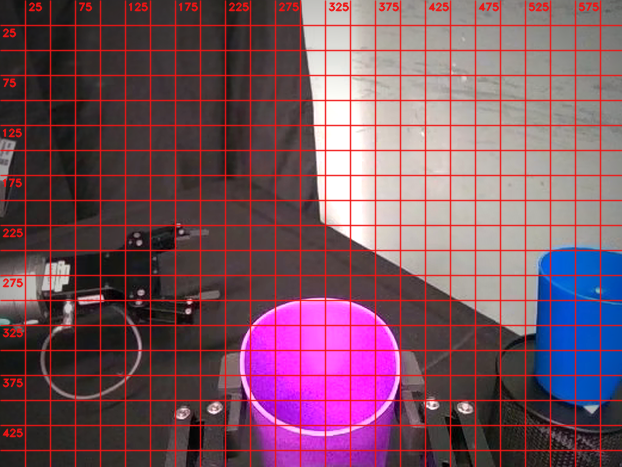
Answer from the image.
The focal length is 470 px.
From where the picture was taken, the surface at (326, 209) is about 1.282 metres away.
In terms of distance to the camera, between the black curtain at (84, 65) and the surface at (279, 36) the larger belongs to the surface at (279, 36).
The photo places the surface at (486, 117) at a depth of 0.770 metres.
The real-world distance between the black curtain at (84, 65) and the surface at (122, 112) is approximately 0.096 metres.
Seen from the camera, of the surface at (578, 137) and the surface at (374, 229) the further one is the surface at (374, 229).
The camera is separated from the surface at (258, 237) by 0.714 metres.
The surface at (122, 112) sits 0.787 metres from the camera.
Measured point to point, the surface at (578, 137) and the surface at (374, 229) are 0.541 metres apart.
